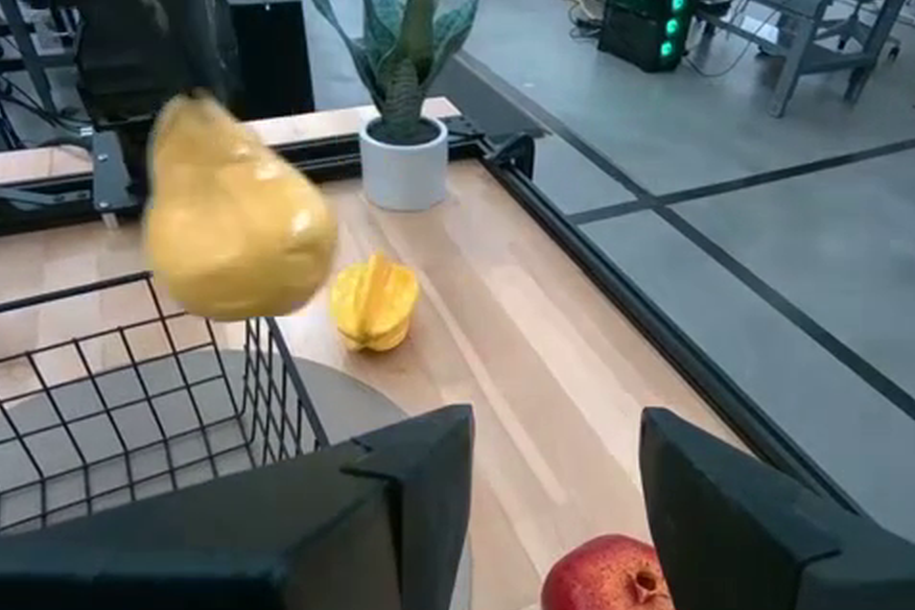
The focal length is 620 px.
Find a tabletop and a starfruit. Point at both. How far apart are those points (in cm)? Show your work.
Tabletop: at (511, 378), depth: about 50.3 cm
Starfruit: at (373, 300), depth: about 49.2 cm
Gap across the image: about 12.8 cm
Depth gap = 50.3 - 49.2 = 1.1 cm
Total distance = sqrt(gap across the image^2 + depth gap^2) = sqrt(12.8^2 + 1.1^2) = 12.8 cm
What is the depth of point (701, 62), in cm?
393.8
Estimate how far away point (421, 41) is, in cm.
57.9
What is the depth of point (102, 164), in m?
0.67
